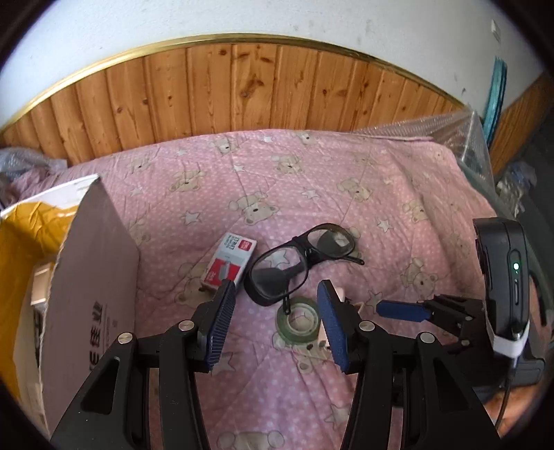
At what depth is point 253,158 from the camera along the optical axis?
37.4 cm

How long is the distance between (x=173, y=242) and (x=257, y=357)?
6.50 inches

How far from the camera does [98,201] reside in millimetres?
134

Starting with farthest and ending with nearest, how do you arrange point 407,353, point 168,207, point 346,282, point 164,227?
point 168,207
point 164,227
point 346,282
point 407,353

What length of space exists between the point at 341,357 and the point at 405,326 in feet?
0.605

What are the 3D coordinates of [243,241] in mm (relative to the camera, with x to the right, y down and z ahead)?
(-34, 14, 235)

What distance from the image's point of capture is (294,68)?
14.26 inches

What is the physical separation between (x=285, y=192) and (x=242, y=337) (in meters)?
0.216

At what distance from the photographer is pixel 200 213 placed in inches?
10.98

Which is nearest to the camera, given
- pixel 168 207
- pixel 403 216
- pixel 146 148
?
pixel 168 207

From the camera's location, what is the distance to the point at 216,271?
0.682 ft

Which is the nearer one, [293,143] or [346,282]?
[346,282]

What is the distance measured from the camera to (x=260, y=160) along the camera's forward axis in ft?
1.227

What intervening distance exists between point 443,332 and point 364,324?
224 millimetres

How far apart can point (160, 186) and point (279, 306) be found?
261 mm

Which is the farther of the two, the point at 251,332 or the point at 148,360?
the point at 251,332

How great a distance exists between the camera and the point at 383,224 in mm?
296

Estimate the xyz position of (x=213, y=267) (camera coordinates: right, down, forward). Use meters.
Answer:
(-0.062, 0.039, 0.211)

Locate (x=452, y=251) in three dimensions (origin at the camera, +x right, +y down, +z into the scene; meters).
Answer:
(0.304, 0.038, 0.270)

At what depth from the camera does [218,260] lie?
0.712 ft

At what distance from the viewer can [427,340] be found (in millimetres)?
61

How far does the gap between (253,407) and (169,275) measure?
0.163m

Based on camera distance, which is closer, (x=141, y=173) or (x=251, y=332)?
(x=251, y=332)
